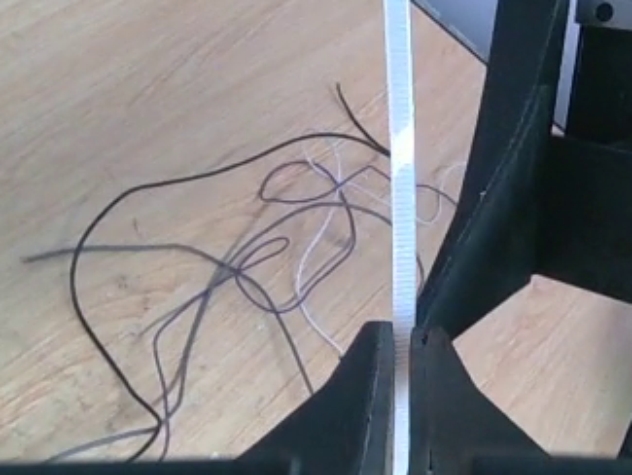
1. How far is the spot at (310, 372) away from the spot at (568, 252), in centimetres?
They're about 29 centimetres apart.
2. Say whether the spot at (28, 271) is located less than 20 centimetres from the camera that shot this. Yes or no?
No
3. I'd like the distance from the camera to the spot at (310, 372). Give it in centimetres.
It's about 51 centimetres away.
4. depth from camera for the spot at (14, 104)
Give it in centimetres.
Roughly 54 centimetres.
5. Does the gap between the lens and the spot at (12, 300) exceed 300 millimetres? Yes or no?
Yes
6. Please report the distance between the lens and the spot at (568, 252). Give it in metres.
I'd estimate 0.25 metres.
